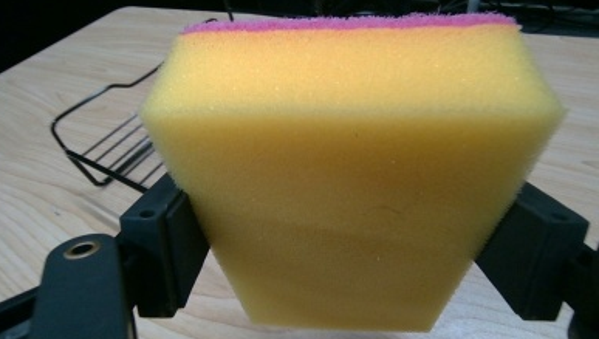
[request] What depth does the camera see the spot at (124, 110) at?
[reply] 35.8cm
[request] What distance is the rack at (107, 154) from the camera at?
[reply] 31.1cm
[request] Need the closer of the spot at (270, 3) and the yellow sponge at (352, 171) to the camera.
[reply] The yellow sponge at (352, 171)
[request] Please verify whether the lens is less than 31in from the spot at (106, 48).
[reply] Yes
